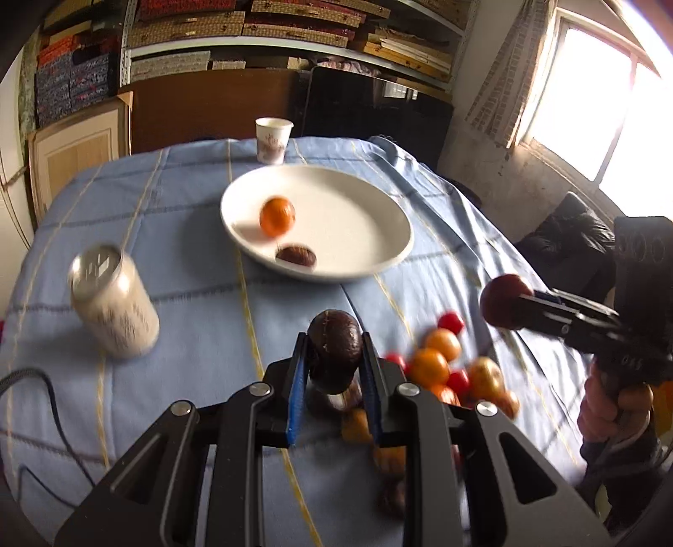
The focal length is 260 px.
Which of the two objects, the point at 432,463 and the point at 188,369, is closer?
the point at 432,463

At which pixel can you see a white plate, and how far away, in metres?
(366, 236), 0.357 metres

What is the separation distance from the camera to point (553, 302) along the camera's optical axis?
13.9 centimetres

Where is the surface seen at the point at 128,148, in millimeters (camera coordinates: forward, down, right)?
(774, -576, -916)

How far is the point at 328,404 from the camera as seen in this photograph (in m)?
0.181

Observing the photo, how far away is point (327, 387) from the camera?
11.4cm

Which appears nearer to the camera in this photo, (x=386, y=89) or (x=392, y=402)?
(x=392, y=402)

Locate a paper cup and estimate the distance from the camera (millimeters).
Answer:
(272,138), 421 millimeters

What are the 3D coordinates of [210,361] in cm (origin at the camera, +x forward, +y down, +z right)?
(19.7, 7.2, -10.6)

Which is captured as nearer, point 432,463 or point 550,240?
point 432,463

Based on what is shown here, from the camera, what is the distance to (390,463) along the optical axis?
0.476 ft

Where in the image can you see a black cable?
[54, 409]

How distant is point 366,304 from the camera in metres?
0.278

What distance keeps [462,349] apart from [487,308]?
148mm

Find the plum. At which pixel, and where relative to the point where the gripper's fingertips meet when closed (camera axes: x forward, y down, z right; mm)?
(504,301), offset (0, -21, 104)

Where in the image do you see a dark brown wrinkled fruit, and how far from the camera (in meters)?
(335, 342), 0.105 meters

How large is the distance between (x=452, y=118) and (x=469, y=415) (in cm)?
187.8

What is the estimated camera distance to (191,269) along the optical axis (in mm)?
257

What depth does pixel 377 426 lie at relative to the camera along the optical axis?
0.070 m

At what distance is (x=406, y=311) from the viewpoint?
284 millimetres

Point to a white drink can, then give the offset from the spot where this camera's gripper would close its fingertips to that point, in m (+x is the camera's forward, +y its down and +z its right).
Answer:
(113, 301), offset (-0.001, -0.019, -0.151)

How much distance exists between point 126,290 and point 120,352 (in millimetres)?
65

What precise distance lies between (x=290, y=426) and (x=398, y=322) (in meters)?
0.218
